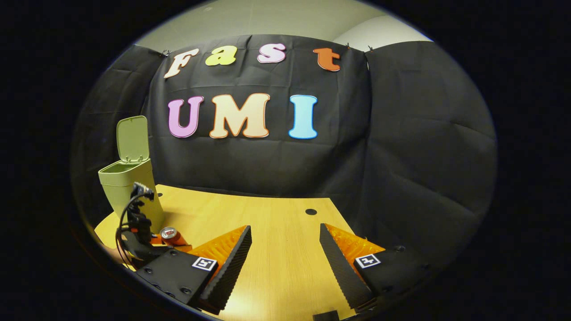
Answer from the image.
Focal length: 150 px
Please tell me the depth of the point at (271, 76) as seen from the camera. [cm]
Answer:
70.7 cm
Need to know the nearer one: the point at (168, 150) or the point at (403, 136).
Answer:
The point at (403, 136)
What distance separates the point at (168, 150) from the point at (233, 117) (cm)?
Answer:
51.6 cm
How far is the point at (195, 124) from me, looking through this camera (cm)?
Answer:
73.9 cm
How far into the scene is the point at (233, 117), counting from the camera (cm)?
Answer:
75.3 cm
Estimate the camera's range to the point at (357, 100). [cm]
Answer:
73.7 cm
